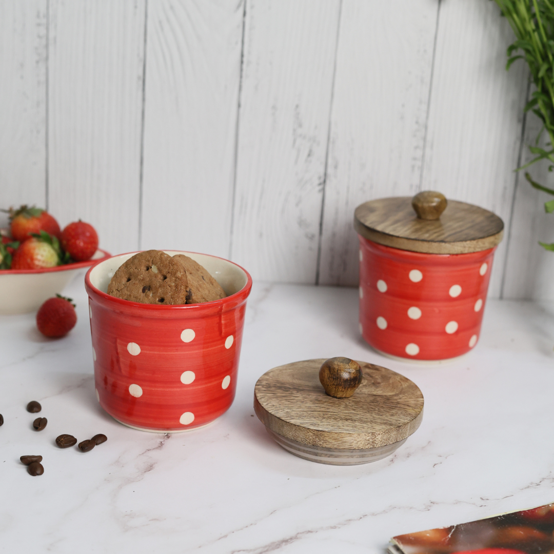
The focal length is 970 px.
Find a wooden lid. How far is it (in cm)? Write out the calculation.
Pixel: (338, 416)
Edges: (254, 400), (421, 413)
Span in the image = sqrt((421 - 254)**2 + (413 - 400)**2) = 168 px
Physical span ~ 10.3 cm
Distance from the camera = focal length * physical span / span in the image = 970 * 10.3 / 168 = 59.5 cm
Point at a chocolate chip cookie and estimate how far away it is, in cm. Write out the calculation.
Pixel: (151, 279)
Edges: (111, 278), (187, 280)
Span in the image = sqrt((187 - 111)**2 + (280 - 278)**2) = 76 px
Physical span ~ 4.7 cm
Distance from the camera = focal length * physical span / span in the image = 970 * 4.7 / 76 = 60.0 cm
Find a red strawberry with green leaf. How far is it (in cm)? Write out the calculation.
Pixel: (31, 222)
Edges: (9, 220), (59, 226)
Span in the image = sqrt((59 - 9)**2 + (226 - 220)**2) = 50 px
Physical span ~ 4.3 cm
Distance from the camera = focal length * physical span / span in the image = 970 * 4.3 / 50 = 83.4 cm
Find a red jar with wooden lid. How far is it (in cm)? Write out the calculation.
Pixel: (423, 274)
Edges: (417, 359), (430, 191)
Span in the image = sqrt((430 - 417)**2 + (359 - 191)**2) = 169 px
Physical span ~ 12.7 cm
Distance from the camera = focal length * physical span / span in the image = 970 * 12.7 / 169 = 72.9 cm
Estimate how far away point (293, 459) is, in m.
0.605
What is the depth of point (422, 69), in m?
0.852
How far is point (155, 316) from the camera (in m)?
0.586
